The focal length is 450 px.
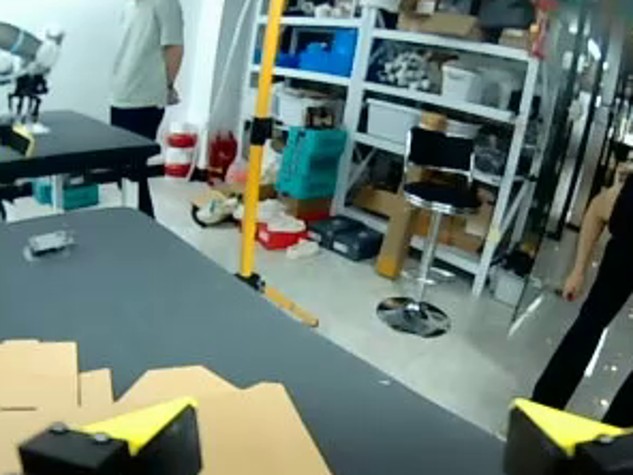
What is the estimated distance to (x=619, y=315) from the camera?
244.0cm

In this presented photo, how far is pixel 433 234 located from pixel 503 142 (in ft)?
2.731

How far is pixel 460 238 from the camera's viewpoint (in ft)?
8.690

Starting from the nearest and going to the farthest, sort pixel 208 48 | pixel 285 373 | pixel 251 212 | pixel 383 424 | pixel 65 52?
pixel 383 424
pixel 285 373
pixel 251 212
pixel 65 52
pixel 208 48

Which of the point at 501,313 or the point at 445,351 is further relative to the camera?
the point at 501,313

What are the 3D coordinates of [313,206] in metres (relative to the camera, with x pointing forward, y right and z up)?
(3.001, -0.022, 0.207)

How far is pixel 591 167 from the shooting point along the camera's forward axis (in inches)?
142.19

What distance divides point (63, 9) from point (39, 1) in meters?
0.202

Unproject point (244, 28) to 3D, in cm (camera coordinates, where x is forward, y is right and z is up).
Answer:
(340.7, -61.8, 172.4)

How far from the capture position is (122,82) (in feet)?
6.459

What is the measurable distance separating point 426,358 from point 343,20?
222.5cm

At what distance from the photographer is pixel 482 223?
8.319 feet

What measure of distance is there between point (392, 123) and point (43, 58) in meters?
2.031

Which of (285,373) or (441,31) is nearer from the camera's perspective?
(285,373)

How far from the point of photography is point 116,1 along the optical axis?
2762mm

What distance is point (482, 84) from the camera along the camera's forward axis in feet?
7.853

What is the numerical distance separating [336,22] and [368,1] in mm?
334

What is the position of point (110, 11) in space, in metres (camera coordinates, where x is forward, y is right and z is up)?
(2.761, -1.558, 1.652)

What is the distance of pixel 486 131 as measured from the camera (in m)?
2.476

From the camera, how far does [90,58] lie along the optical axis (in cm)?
280.9

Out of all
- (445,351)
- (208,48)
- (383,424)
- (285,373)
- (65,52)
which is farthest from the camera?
(208,48)

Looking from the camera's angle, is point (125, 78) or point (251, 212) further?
point (125, 78)

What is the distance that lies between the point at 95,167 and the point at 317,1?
8.992ft
